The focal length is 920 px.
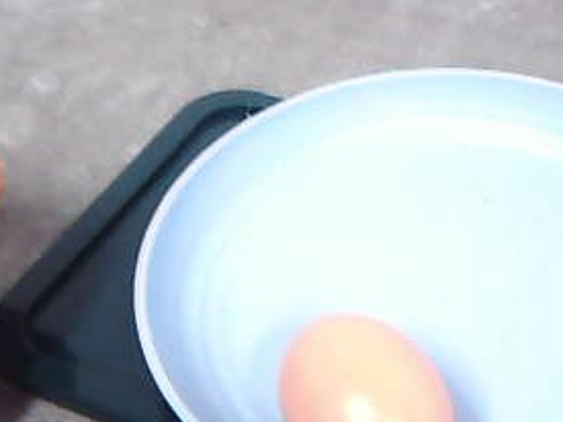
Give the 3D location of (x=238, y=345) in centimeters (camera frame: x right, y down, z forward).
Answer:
(-1.4, 4.3, 29.6)

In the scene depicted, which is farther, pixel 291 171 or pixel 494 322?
pixel 291 171

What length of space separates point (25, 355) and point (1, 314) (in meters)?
0.021

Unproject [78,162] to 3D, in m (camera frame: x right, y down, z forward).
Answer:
(-0.082, -0.019, 0.387)

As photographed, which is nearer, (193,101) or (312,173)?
(312,173)

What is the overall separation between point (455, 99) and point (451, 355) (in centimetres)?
11.1

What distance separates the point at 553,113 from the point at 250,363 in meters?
0.150

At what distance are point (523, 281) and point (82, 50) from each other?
0.244 meters

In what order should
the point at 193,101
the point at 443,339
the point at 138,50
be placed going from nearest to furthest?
the point at 443,339, the point at 193,101, the point at 138,50

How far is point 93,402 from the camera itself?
290mm

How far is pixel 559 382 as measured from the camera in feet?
0.910

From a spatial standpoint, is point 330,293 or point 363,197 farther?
point 363,197

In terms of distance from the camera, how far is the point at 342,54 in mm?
431

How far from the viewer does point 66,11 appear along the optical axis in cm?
47.4

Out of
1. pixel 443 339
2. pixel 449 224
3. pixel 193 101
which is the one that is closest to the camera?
pixel 443 339

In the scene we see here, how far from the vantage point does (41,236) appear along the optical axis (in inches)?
14.08

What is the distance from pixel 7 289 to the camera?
33.8cm

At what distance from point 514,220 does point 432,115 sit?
2.19 inches

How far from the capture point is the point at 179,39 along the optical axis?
450mm

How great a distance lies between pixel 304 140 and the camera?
34.8 cm

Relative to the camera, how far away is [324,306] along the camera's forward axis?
1.014ft

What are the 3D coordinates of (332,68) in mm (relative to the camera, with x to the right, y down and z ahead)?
(23, -65, 423)

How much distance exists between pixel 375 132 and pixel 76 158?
0.125m
